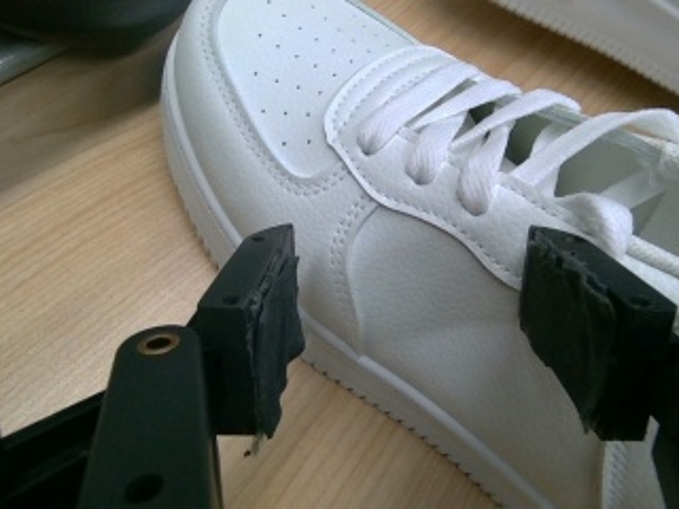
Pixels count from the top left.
Say which is more distant from the camera: the spot at (x=88, y=221) or the spot at (x=535, y=425).

the spot at (x=88, y=221)

The spot at (x=88, y=221) is how far from the spot at (x=22, y=323)? Roughly is fine.

approximately 0.04 metres

Depth of the spot at (x=590, y=227) from the viewer? Roughly is fine.

approximately 0.08 metres

If I'm looking through this camera, how far away is the spot at (x=232, y=293)? Roughly is fine.

approximately 0.08 metres

How far from the spot at (x=232, y=293) is the spot at (x=654, y=285)? Roughly is fine.

approximately 0.07 metres

